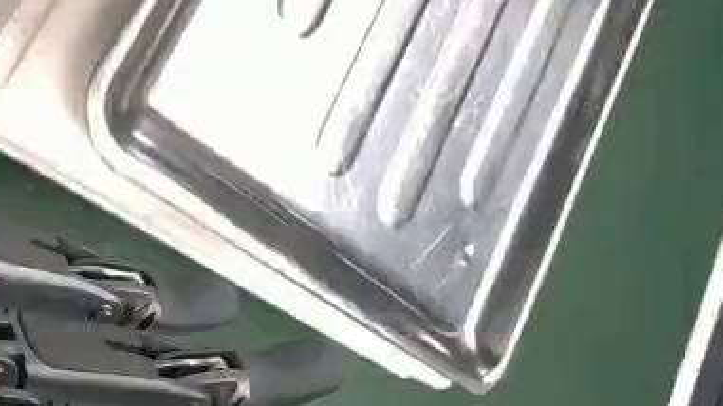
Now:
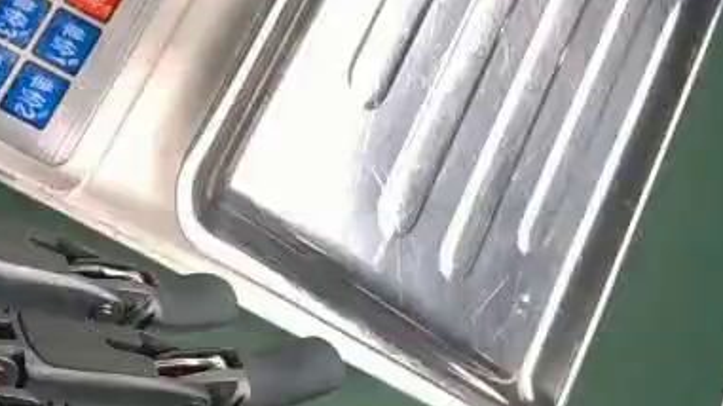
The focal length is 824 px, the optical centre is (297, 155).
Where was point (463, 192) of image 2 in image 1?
[402, 134]
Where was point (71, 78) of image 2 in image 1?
out of view
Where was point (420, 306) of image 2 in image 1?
[357, 249]
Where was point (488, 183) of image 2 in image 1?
[429, 126]
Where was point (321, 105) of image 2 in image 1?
[248, 29]
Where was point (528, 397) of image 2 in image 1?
[472, 351]
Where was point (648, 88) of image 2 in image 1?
[594, 42]
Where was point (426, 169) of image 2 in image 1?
[362, 106]
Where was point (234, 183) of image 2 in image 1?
[151, 102]
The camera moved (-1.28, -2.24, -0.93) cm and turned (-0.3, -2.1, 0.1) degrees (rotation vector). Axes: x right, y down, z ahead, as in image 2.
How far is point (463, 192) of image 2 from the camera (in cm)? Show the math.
In image 1: (402, 134)
Lens distortion: small
Without the rotation = (402, 134) rotated by (0.3, 2.1, -0.1) degrees = (433, 129)
Parallax in y = 129 - 192 = -63 px
Pixels from centre = 129 - 155 = -26 px
Depth = (focal length * move down - pixels from centre * move ahead) / parallax = (824 * (-2.24) - (-26) * (-0.93)) / (-63) = (-1845.76 - 24.18) / (-63) = -1869.94 / (-63) = 29.7 cm
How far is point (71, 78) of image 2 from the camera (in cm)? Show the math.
In image 1: out of view, so can't triangulate
Depth by eye ≈ 21.6 cm
